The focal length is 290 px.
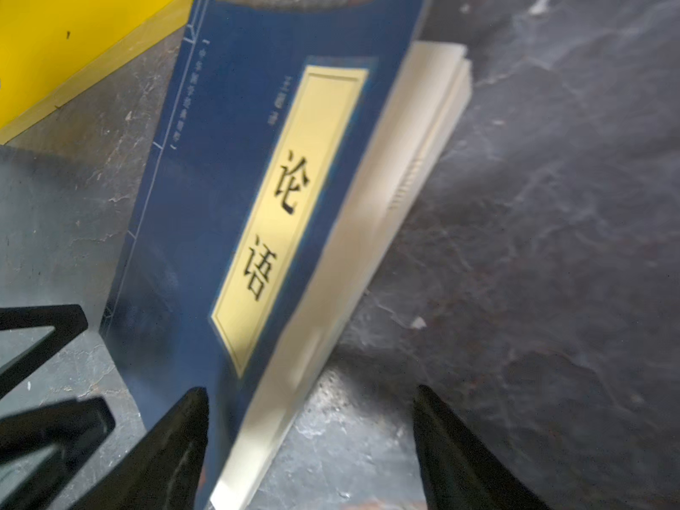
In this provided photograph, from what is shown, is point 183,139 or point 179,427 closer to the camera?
point 179,427

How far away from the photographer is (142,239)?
0.15 metres

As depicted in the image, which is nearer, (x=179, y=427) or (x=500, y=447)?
(x=179, y=427)

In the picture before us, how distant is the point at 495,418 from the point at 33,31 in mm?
361

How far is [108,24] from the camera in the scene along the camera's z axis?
0.15 m

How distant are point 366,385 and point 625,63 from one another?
0.11 meters

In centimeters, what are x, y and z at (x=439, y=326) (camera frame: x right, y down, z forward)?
(3.2, 2.2, 9.9)

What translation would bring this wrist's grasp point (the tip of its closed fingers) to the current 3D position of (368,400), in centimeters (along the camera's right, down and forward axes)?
(2.0, 0.2, 1.4)

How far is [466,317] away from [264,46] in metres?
0.12

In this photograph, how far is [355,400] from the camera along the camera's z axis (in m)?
0.11

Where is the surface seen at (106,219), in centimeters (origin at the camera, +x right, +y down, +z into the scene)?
(-15.8, -2.2, 17.6)

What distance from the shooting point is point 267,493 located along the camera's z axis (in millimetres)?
130

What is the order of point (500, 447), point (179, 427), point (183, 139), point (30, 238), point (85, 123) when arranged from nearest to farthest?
point (179, 427) < point (500, 447) < point (183, 139) < point (85, 123) < point (30, 238)

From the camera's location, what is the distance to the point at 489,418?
94 millimetres

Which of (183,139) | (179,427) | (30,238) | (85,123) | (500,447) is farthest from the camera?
(30,238)

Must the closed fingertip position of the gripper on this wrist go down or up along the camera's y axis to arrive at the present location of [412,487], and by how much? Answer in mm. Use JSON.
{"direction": "down", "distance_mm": 27}

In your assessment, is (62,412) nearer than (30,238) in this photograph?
Yes

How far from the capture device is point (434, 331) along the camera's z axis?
0.10m

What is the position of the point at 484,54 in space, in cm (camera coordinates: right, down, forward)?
(4.3, -5.7, 9.0)

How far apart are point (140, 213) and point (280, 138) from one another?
0.11 meters

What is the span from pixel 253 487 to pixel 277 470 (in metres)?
0.01

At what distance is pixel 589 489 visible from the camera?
8.6cm

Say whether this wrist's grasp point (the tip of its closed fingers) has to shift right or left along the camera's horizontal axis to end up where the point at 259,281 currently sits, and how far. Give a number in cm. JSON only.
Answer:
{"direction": "left", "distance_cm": 2.0}

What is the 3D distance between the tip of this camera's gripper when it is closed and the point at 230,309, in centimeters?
4.8

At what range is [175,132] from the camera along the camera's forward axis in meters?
0.14

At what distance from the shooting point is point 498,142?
3.55 inches
